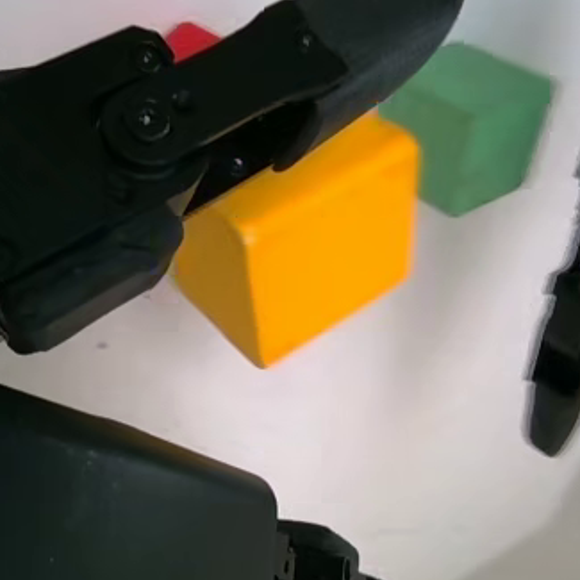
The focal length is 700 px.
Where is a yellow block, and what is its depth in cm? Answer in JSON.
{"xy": [313, 240], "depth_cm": 14.2}
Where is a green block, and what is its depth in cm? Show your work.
Location: (468, 127)
Endpoints: (428, 202), (489, 52)
Apparent size = √((489 - 428)² + (202 - 52)²) = 162 px
Real size ≈ 6.1 cm
Depth = focal length × real size / apparent size = 700 × 6.1 / 162 = 26.4 cm
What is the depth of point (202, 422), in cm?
33.5
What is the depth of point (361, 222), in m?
0.147
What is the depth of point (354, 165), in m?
0.138
